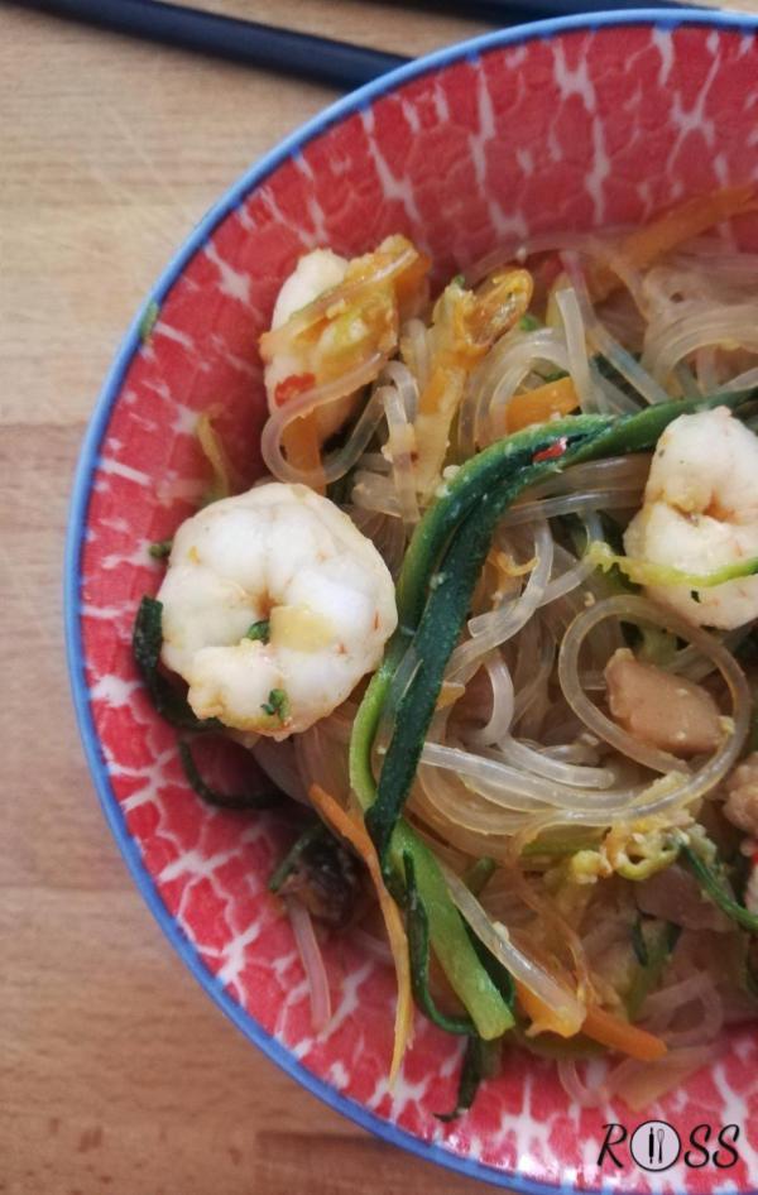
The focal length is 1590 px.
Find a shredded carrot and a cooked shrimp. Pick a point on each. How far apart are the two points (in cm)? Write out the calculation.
Shredded carrot: pixel (387, 913), depth ≈ 22.5 cm
Cooked shrimp: pixel (274, 609), depth ≈ 21.5 cm
Offset across the image ≈ 4.6 cm
Depth offset = 22.5 - 21.5 = 1.0 cm
Total distance = sqrt(offset across the image^2 + depth offset^2) = sqrt(4.6^2 + 1.0^2) = 4.7 cm
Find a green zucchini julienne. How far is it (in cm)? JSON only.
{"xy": [451, 936], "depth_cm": 22.7}
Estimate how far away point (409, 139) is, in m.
0.228
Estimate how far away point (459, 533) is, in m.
0.227
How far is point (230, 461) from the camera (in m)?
0.241
